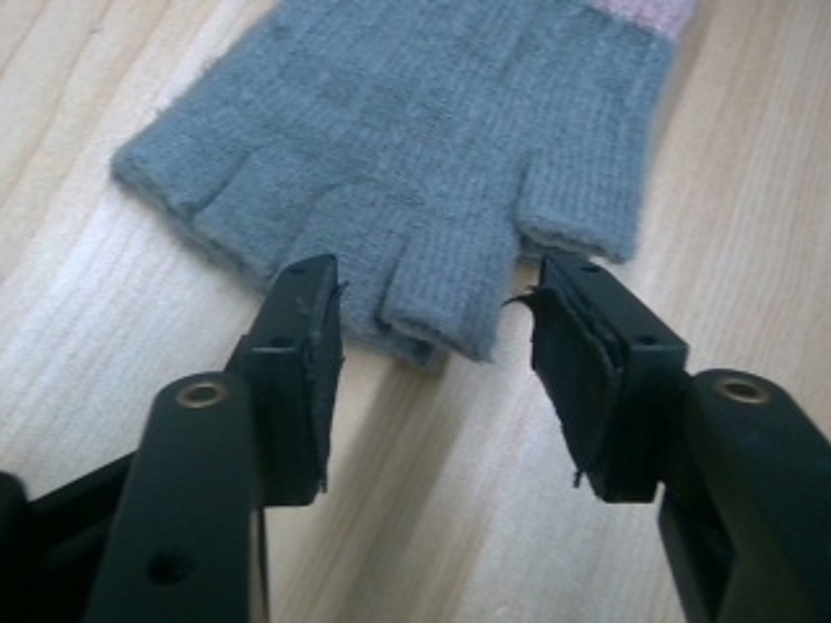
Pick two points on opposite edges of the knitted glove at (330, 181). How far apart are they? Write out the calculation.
True size ~ 13.0 cm
Edges: (125, 181), (640, 181)
Apparent size = 640 - 125 = 515 px
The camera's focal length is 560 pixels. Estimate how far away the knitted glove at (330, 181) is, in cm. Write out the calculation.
Depth = focal length * true size / apparent size = 560 * 13.0 / 515 = 14.1 cm
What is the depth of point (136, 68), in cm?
15.2
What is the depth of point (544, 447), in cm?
13.2
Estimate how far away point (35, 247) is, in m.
0.13
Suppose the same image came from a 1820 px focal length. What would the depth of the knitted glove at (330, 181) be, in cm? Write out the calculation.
Depth = focal length * true size / apparent size = 1820 * 13.0 / 515 = 45.9 cm
